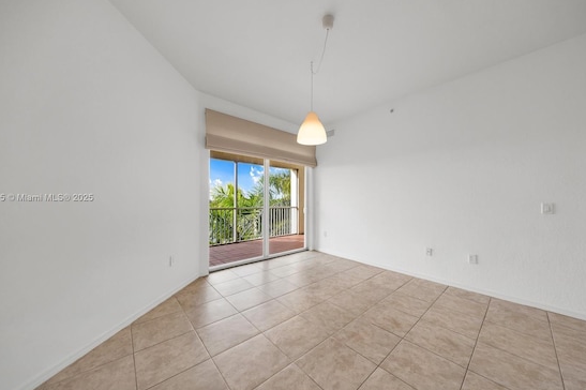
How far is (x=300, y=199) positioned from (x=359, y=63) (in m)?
4.40

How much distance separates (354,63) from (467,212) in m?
2.40

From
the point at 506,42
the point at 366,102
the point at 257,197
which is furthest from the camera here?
the point at 257,197

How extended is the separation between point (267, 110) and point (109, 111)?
96.2 inches

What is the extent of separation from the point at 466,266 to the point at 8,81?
4.46m

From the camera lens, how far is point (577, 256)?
195 cm

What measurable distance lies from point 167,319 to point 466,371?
254cm

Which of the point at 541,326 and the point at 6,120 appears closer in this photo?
the point at 6,120

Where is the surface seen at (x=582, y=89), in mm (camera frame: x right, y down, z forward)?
(2885, -1047, 1968)

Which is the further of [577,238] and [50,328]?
[577,238]

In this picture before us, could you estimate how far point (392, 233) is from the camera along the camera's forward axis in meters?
3.34

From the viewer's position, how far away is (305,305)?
228cm

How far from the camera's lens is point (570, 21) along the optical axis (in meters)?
1.85

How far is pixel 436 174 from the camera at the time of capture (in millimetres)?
2889

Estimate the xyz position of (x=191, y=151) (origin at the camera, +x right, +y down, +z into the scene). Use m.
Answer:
(-1.45, -0.62, 3.02)

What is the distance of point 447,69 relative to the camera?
256 centimetres

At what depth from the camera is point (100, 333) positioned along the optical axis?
172 cm

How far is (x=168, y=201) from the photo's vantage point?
8.52 feet

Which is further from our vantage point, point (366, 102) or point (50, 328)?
point (366, 102)

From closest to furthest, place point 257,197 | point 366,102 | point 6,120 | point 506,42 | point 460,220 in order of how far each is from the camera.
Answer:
point 6,120 → point 506,42 → point 460,220 → point 366,102 → point 257,197

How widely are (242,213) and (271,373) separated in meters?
4.47

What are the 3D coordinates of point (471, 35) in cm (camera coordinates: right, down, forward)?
(181, -160, 204)

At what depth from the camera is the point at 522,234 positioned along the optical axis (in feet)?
7.31
